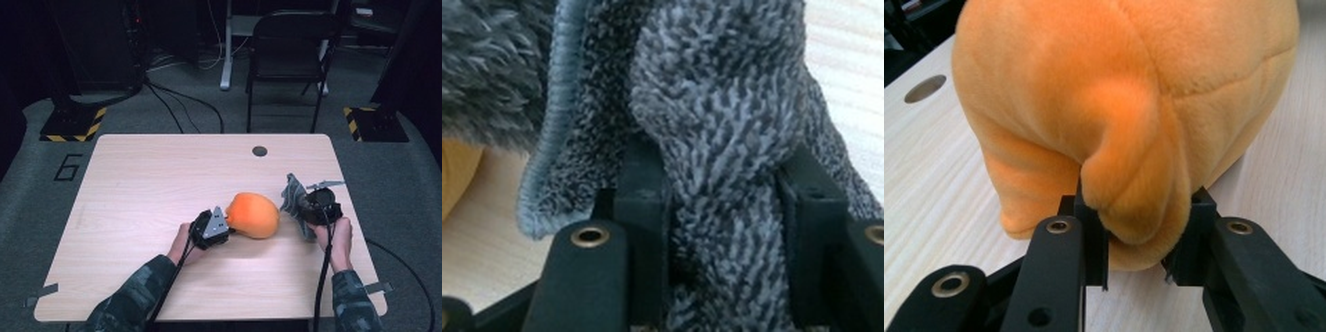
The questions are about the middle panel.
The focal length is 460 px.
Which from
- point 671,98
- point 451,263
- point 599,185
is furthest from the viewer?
point 451,263

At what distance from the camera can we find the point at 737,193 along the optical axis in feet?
0.25

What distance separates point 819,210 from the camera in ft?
0.24

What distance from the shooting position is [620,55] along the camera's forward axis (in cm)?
8.4

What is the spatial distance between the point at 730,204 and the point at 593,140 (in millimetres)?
32

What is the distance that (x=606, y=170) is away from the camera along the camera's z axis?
0.10 m

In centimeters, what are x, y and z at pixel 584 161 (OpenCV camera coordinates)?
(-1.6, -0.1, 9.5)

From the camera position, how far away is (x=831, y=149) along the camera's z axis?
108mm

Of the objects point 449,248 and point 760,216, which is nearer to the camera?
point 760,216

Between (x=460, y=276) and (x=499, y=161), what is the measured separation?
1.61 inches

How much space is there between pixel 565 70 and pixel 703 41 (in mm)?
26

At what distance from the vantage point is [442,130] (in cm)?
9.3

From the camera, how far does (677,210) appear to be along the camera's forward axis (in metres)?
0.08

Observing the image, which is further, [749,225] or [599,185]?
[599,185]

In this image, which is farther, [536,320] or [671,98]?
[671,98]

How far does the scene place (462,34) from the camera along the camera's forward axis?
0.08 meters

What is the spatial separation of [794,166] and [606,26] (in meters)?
0.04

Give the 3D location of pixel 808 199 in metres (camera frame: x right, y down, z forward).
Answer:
(0.023, 0.005, 0.072)

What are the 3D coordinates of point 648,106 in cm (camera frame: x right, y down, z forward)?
(-0.3, -1.0, 7.9)

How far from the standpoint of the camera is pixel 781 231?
0.08 metres

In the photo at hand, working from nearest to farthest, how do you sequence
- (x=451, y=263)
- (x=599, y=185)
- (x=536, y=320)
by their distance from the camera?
(x=536, y=320), (x=599, y=185), (x=451, y=263)

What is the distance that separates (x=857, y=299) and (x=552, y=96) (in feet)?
0.20
